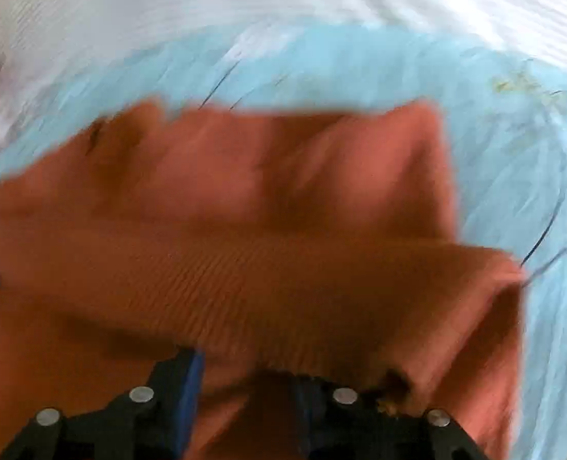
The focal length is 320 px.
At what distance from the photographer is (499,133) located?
0.482ft

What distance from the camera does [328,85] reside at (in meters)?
0.21

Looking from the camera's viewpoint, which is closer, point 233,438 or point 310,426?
point 310,426

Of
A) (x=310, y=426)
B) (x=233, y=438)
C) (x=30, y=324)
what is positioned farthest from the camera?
(x=30, y=324)

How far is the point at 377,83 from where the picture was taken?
0.20m

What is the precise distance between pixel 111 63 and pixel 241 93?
0.854 feet

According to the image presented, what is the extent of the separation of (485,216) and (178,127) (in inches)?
7.24

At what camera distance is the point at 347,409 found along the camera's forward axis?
7.1 cm

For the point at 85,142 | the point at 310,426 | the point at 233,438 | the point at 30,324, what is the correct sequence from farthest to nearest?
the point at 85,142 > the point at 30,324 > the point at 233,438 > the point at 310,426

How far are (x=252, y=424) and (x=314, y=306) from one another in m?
0.05

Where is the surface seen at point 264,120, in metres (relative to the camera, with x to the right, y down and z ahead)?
(-0.010, -0.067, 0.185)

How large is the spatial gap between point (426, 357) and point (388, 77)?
0.20 meters

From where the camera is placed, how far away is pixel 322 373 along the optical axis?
0.289 feet

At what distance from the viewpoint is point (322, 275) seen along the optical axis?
4.09 inches

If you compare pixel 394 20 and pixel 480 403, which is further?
pixel 394 20

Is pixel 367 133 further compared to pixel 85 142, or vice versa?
pixel 85 142

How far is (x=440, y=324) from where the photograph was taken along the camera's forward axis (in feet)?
0.26

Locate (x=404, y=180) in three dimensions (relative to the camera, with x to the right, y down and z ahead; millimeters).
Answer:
(54, -23, 134)

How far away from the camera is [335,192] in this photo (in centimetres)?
13.5

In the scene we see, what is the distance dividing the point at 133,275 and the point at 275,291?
0.203ft

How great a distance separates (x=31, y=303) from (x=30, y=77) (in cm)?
52.9

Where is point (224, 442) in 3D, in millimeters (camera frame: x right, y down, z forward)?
(-21, 81, 99)

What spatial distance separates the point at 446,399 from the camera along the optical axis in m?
0.08
